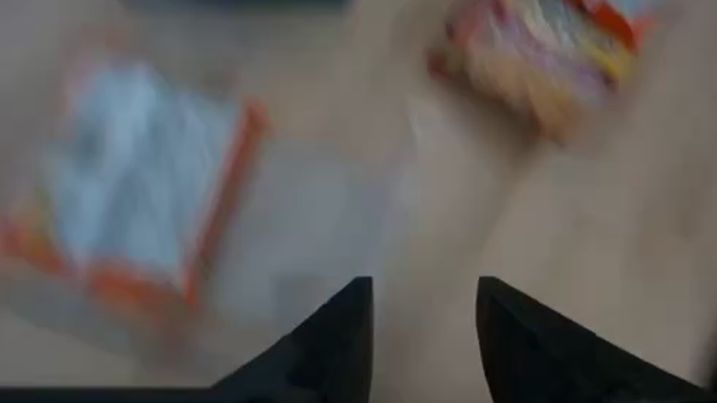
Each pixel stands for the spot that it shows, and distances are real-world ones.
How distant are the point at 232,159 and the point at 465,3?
0.723ft

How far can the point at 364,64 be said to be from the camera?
0.35 meters

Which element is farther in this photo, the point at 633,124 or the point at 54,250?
the point at 633,124

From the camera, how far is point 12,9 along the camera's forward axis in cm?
31.8

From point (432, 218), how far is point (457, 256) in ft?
0.11

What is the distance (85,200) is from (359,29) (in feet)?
0.71

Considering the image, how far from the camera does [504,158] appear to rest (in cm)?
35.8

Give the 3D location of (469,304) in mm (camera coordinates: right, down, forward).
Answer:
(81, 75, 336)

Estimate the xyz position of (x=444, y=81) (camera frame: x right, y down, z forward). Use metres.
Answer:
(0.066, -0.092, 0.361)

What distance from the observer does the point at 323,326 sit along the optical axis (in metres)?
0.08

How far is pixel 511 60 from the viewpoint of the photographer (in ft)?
1.08

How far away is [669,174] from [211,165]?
36.0cm

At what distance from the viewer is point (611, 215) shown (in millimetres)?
365

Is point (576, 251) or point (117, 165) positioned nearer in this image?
point (117, 165)

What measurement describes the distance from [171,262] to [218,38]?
0.520ft

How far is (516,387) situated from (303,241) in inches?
10.02

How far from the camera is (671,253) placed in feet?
1.21

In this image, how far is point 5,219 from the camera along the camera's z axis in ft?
0.97

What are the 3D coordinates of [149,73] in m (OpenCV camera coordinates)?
(-0.128, -0.078, 0.301)

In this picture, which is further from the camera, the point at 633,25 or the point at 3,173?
the point at 633,25

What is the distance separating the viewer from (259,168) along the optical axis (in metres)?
0.33
